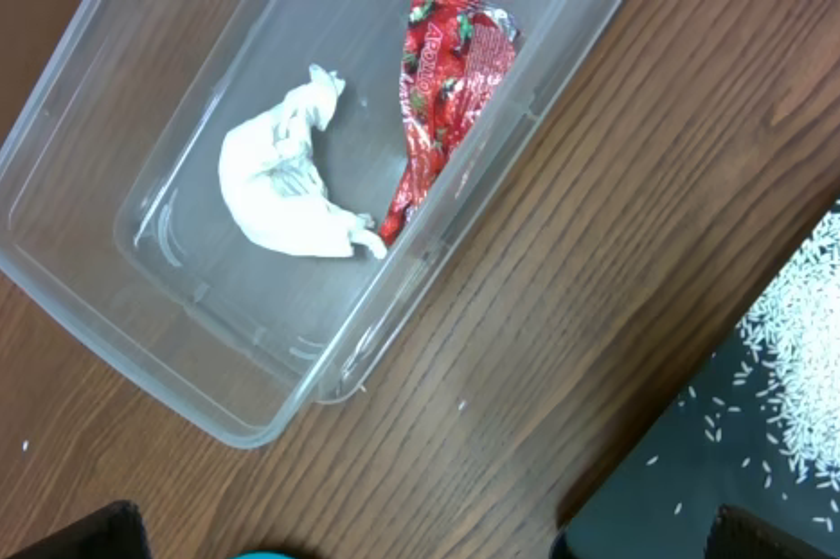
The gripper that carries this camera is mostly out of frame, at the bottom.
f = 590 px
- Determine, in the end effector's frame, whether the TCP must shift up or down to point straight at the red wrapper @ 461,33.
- up
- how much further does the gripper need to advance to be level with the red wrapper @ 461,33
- 25.0 cm
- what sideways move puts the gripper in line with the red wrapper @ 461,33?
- right by 1.7 cm
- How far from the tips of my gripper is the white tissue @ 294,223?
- 24.2 cm
